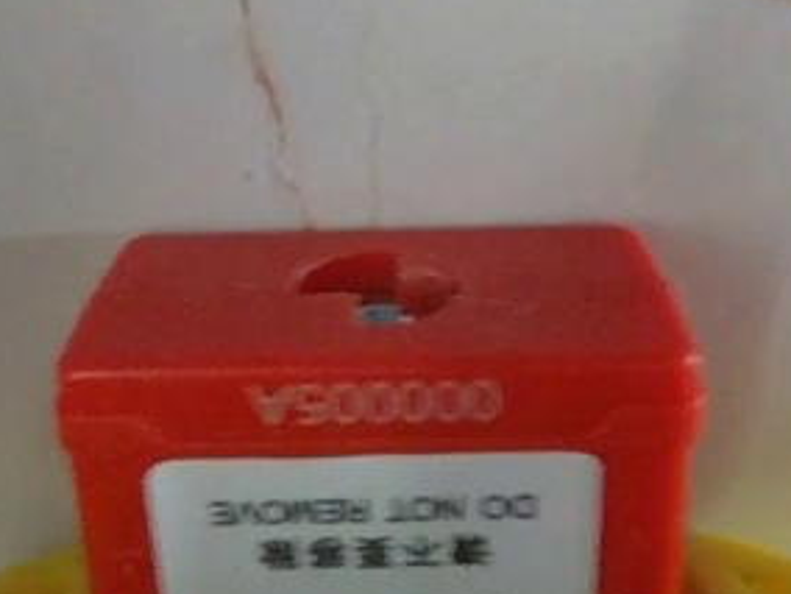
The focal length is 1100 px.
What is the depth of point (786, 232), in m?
0.082
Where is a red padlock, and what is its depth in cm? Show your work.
Pixel: (380, 495)
Endpoints: (84, 541), (683, 541)
Size in the image = 683 − 84 = 599 px
Physical size ≈ 3.7 cm
Depth = focal length × physical size ÷ size in the image = 1100 × 3.7 ÷ 599 = 6.8 cm
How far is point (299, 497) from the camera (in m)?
0.066
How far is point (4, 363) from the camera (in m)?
0.086
